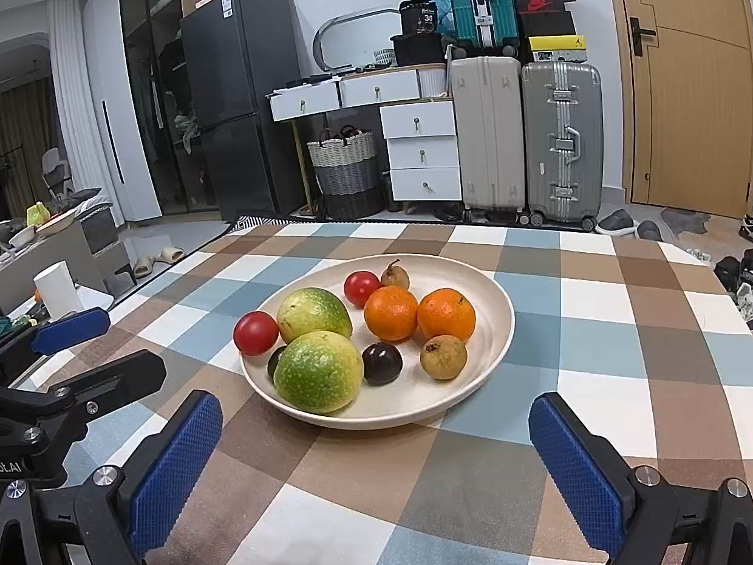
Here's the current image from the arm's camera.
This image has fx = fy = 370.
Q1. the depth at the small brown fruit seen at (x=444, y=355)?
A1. Roughly 219 millimetres from the viewpoint.

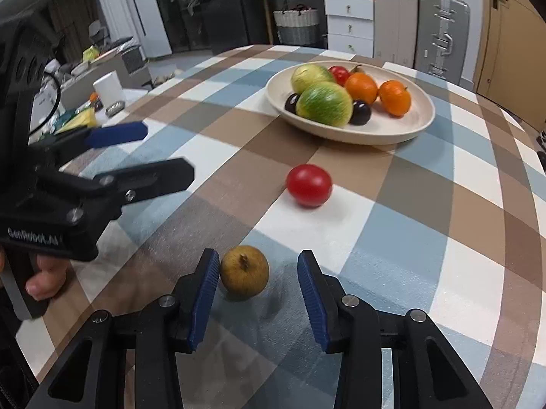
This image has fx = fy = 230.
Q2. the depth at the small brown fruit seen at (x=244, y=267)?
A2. Roughly 120 millimetres from the viewpoint.

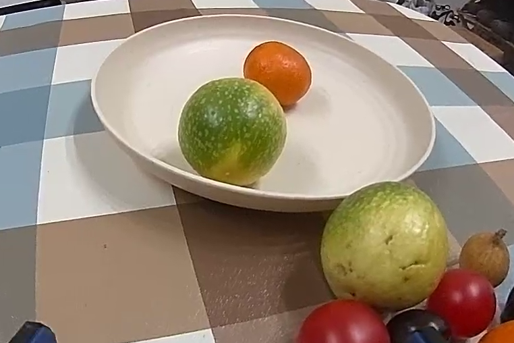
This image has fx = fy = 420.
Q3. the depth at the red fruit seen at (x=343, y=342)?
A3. Roughly 120 millimetres from the viewpoint.

